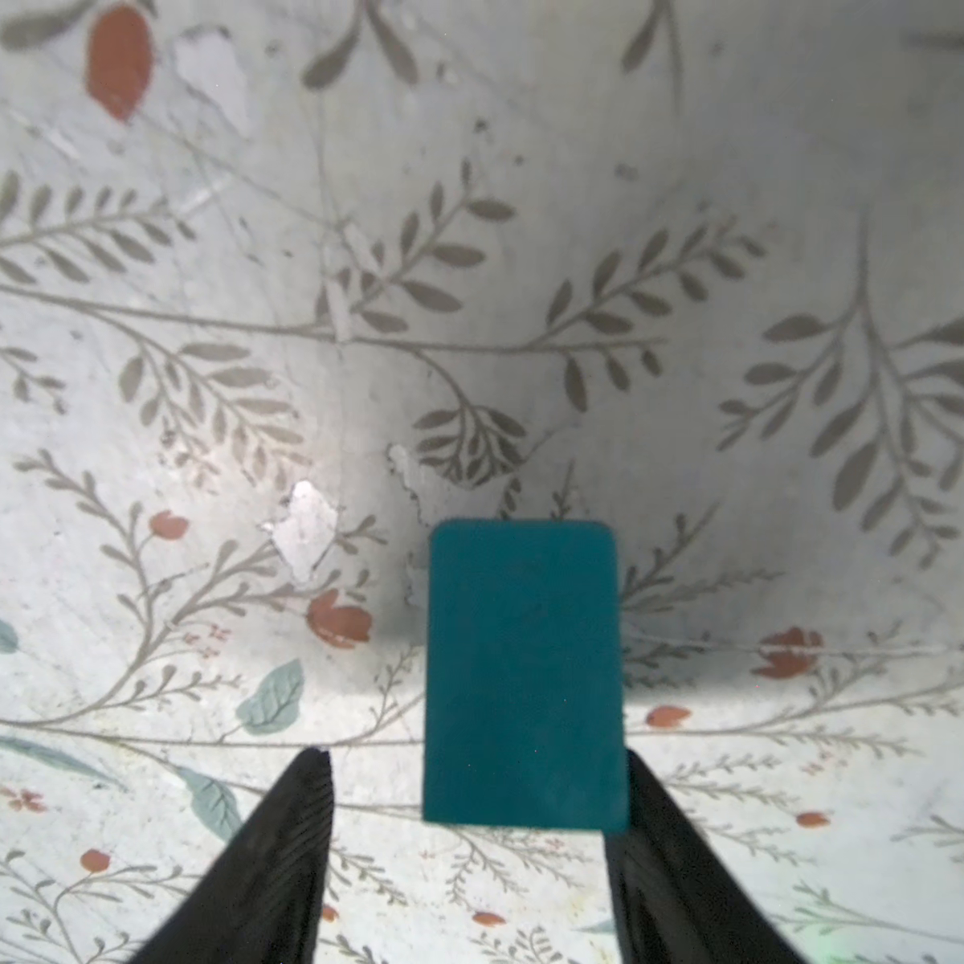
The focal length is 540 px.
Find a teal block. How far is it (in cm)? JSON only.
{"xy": [557, 741], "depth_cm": 7.6}
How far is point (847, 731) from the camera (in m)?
0.106
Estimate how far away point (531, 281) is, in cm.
7.0
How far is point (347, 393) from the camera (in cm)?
7.8
